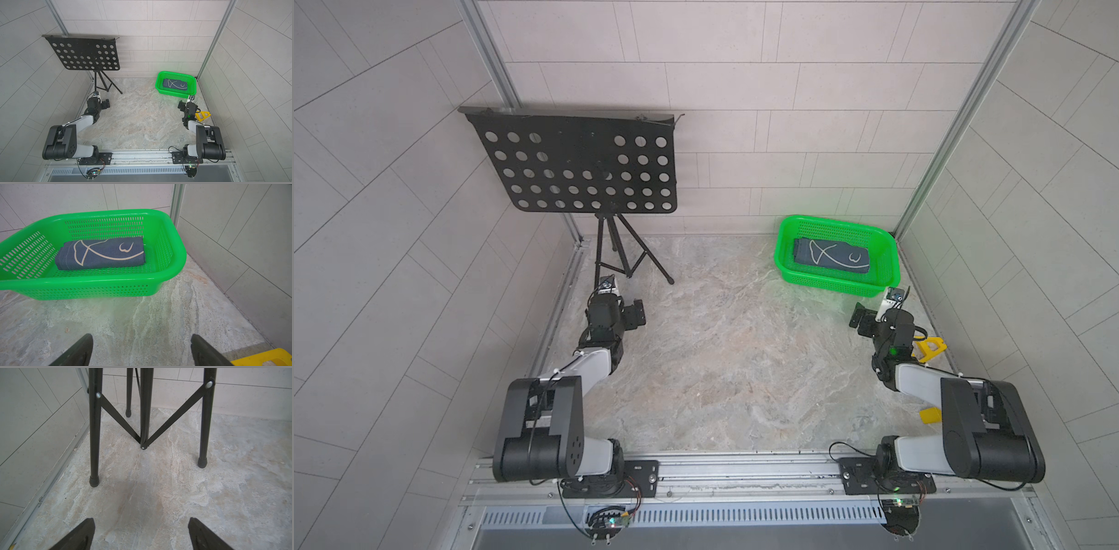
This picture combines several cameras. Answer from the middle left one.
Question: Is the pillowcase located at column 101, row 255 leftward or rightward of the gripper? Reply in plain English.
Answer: The answer is left.

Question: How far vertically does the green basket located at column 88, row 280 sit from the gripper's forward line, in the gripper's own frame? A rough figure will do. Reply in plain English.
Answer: Looks like 15 millimeters up.

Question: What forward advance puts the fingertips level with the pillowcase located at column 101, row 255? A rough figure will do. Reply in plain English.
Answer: 210 millimeters from the fingertips.

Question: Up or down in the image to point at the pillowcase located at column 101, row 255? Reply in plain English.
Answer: The answer is up.

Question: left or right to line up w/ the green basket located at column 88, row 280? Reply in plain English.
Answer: I'm going with left.

